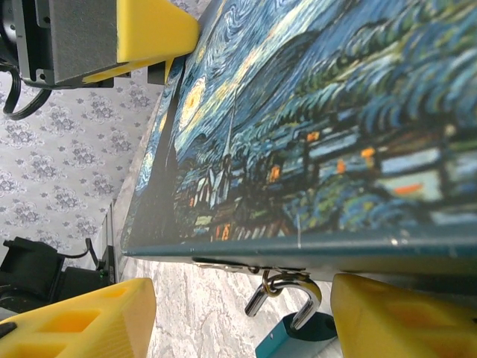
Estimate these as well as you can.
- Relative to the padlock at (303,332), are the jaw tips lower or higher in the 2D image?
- Higher.
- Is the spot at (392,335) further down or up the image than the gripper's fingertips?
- Down.
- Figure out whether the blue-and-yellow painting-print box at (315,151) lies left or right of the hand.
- Right.
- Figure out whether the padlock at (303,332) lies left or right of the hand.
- Right.
